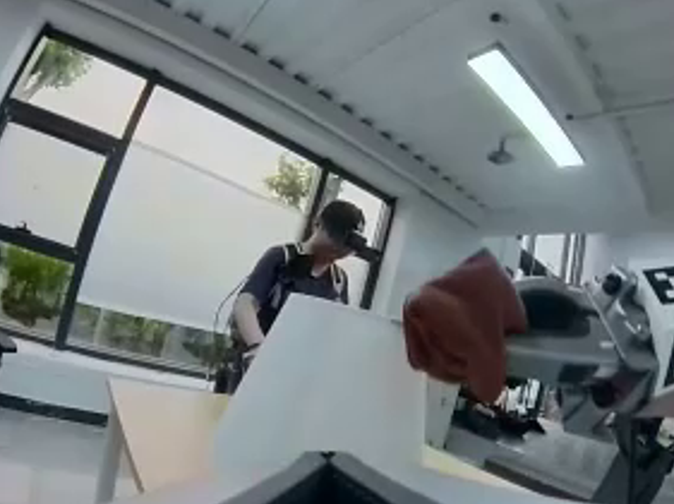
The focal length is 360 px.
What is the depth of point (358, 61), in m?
2.349
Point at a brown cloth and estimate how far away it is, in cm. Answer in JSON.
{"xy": [459, 320], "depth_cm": 21.8}
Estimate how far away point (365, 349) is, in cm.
29.7
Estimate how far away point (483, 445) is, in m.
3.437
